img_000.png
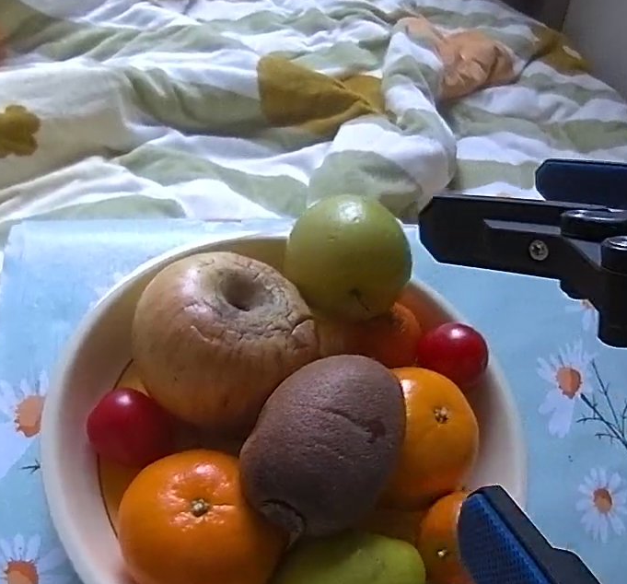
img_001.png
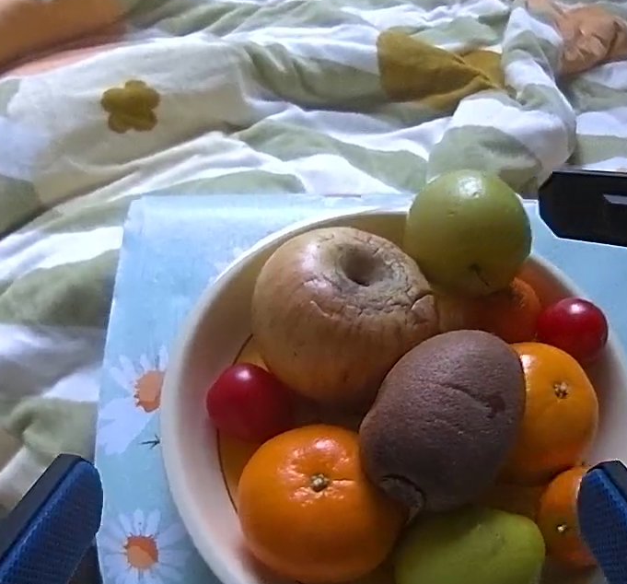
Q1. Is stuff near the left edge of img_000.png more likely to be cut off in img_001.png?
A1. no

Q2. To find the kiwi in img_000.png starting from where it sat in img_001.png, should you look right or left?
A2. left

